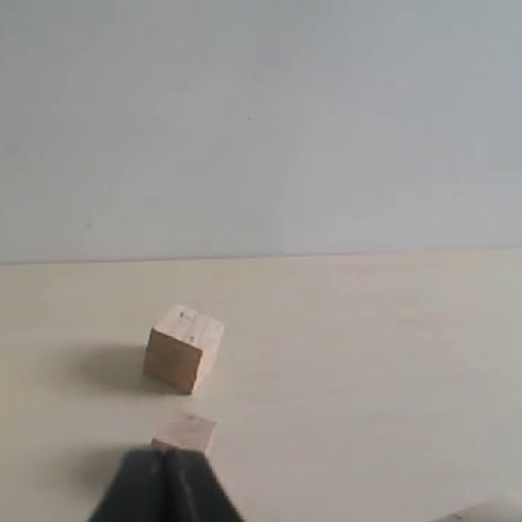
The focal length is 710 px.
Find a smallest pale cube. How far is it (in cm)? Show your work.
Position in the image: (189, 431)
Edge pixels: (160, 429), (212, 435)
Apparent size = √((212 - 160)² + (435 - 429)²) = 52 px
Physical size ≈ 3.7 cm
Depth = focal length · physical size / apparent size = 710 · 3.7 / 52 = 50.5 cm
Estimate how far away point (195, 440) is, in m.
0.498
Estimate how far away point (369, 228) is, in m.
0.843
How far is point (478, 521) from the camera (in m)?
0.425
